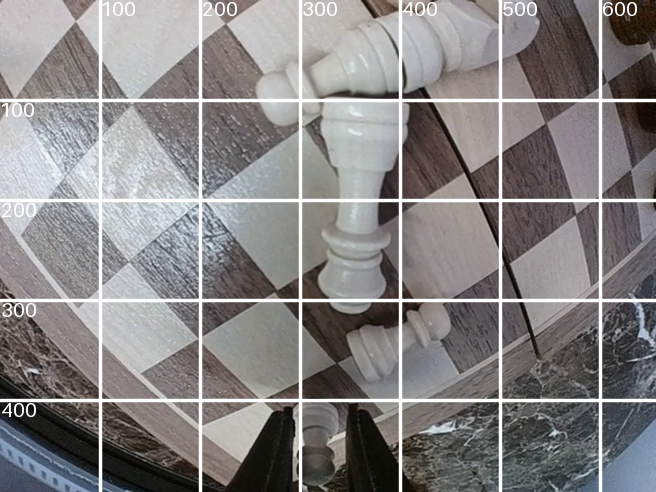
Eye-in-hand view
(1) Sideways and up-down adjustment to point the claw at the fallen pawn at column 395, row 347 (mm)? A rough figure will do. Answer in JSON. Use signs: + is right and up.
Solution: {"right_mm": 20, "up_mm": 23}
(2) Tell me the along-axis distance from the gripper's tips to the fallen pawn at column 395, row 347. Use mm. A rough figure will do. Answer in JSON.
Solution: {"estimate_mm": 8}
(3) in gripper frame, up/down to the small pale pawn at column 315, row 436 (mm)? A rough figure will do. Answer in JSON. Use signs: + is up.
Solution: {"up_mm": -8}
